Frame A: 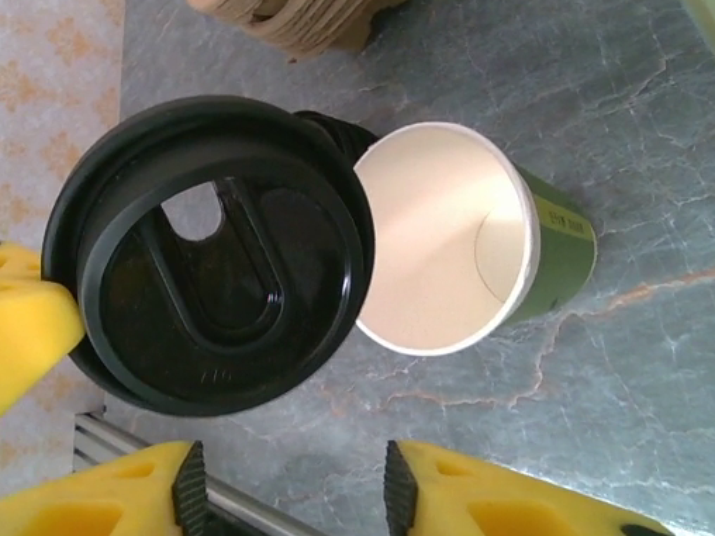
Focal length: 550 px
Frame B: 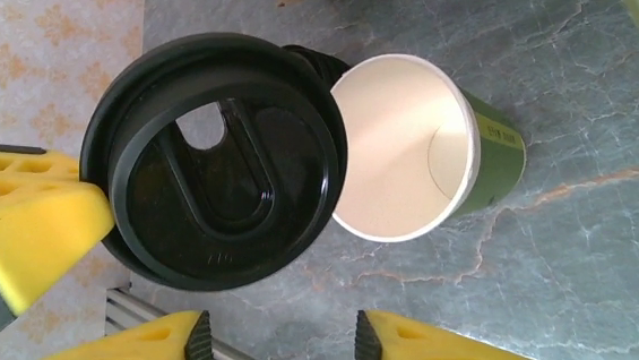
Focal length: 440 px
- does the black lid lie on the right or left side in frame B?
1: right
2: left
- 2: left
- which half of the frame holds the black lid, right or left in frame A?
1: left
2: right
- 1: left
